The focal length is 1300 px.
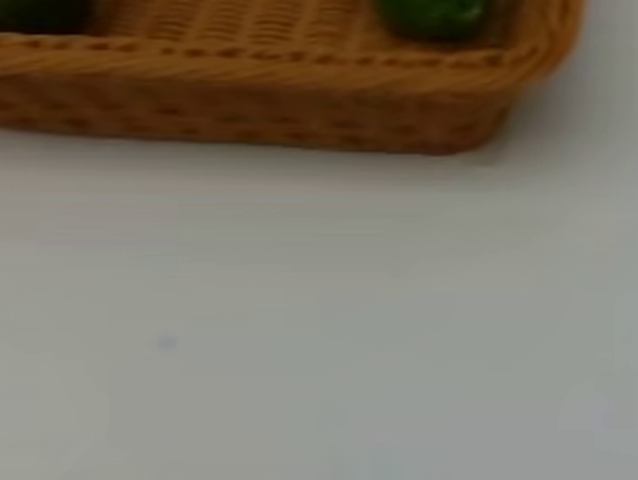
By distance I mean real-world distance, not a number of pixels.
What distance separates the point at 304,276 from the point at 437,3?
5.83 inches

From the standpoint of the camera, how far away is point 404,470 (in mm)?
442

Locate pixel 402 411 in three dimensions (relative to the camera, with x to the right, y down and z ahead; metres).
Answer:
(0.029, 0.061, 0.460)

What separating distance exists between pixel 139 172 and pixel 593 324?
20.5cm

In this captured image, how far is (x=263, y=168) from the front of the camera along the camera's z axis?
0.559m

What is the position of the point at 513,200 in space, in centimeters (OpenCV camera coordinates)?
(8.0, -1.6, 53.2)

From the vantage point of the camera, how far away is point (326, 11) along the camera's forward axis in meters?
0.623

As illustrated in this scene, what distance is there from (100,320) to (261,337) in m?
0.062

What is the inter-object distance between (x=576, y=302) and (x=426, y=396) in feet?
0.236

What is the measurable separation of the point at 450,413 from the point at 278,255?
10.5cm

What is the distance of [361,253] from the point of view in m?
0.518

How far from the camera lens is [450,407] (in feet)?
1.505

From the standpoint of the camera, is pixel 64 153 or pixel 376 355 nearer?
pixel 376 355

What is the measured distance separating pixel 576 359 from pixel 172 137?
20.6 cm

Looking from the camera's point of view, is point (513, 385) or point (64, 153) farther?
point (64, 153)

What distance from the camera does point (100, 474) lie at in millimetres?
452

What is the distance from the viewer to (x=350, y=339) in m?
0.486

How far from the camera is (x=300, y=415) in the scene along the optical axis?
46.3 centimetres

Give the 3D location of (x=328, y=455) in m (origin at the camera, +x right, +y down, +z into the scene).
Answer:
(0.003, 0.074, 0.449)

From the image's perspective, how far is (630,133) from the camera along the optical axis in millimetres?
555

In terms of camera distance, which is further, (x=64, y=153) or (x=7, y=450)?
(x=64, y=153)
